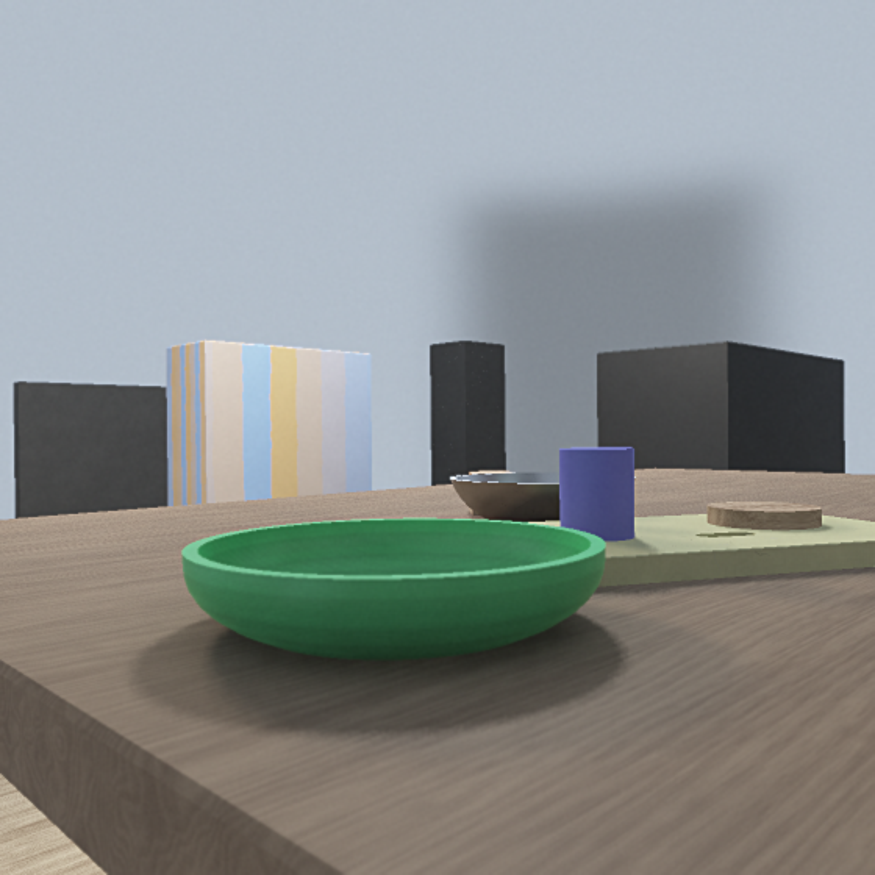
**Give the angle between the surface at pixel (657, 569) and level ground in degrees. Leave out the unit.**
90

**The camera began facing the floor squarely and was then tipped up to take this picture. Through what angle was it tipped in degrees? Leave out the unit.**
90

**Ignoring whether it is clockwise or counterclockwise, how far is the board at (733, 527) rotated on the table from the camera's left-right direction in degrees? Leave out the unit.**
16

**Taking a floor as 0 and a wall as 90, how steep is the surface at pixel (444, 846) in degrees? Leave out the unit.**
0

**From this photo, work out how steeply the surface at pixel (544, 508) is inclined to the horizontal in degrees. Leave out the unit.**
48

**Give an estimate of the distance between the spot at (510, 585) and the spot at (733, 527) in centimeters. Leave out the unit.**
23

